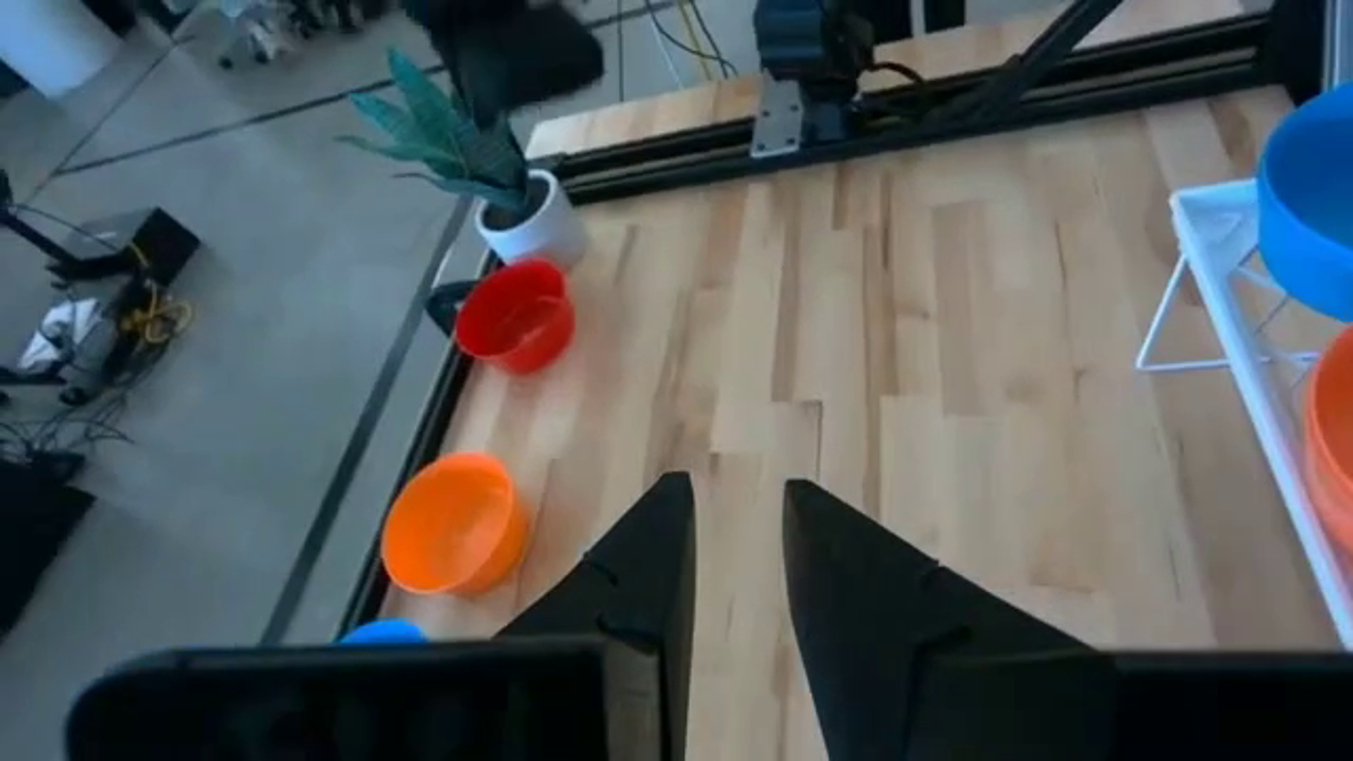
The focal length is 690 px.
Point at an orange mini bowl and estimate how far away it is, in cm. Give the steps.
Location: (453, 537)
Edges: (384, 520), (528, 527)
Size in the image = sqrt((528 - 384)^2 + (527 - 520)^2) = 144 px
True size: about 12.2 cm
Depth = focal length * true size / size in the image = 690 * 12.2 / 144 = 58.5 cm
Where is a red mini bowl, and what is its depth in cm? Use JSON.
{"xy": [514, 320], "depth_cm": 70.7}
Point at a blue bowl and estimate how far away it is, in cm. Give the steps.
Location: (1307, 151)
Edges: (1305, 104), (1305, 303)
Size in the image = 303 - 104 = 199 px
True size: about 8.8 cm
Depth = focal length * true size / size in the image = 690 * 8.8 / 199 = 30.5 cm
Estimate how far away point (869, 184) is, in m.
0.65
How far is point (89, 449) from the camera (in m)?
2.52
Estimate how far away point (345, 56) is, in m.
3.84
